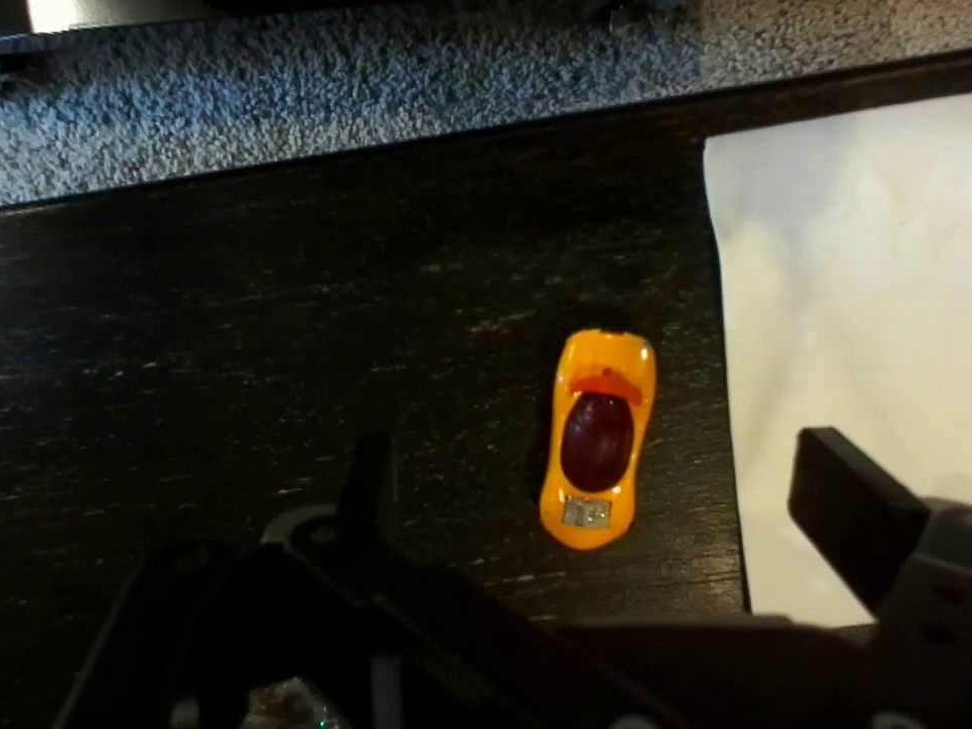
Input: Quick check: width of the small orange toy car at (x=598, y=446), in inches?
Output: ~1.1 in
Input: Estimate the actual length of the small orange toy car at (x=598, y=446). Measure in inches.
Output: ~2.8 in
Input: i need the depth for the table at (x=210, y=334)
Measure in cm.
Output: ~25.1 cm
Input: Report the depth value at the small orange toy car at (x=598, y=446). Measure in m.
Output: ~0.227 m
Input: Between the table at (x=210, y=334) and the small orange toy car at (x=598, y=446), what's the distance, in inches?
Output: ~5.3 in
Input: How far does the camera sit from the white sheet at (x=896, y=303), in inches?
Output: ~9.1 in
